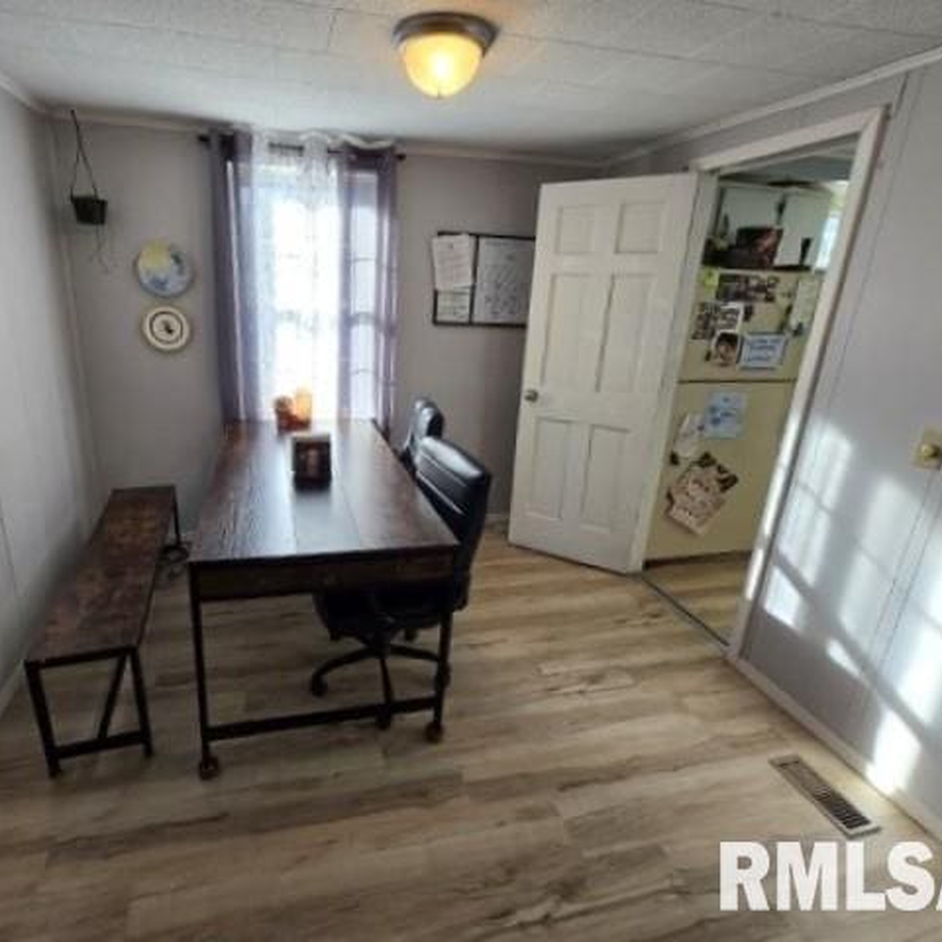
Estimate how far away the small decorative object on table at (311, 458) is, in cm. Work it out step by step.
Edges: (311, 433), (311, 489)
Real size: about 21.1 cm
Size in pixels = 489 - 433 = 56 px
Focal length: about 550 px
Distance from the camera = focal length * real size / size in pixels = 550 * 21.1 / 56 = 207.2 cm
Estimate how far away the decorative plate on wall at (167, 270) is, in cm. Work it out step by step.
Edges: (133, 269), (193, 269)
Real size: about 29.9 cm
Size in pixels = 193 - 133 = 60 px
Distance from the camera = focal length * real size / size in pixels = 550 * 29.9 / 60 = 274.1 cm
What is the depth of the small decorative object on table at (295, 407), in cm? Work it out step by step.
Edges: (299, 387), (299, 431)
Real size: about 22.3 cm
Size in pixels = 431 - 387 = 44 px
Distance from the camera = focal length * real size / size in pixels = 550 * 22.3 / 44 = 278.8 cm
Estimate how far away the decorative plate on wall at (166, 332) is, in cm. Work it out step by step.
Edges: (141, 329), (191, 329)
Real size: about 26.1 cm
Size in pixels = 191 - 141 = 50 px
Distance from the camera = focal length * real size / size in pixels = 550 * 26.1 / 50 = 287.1 cm
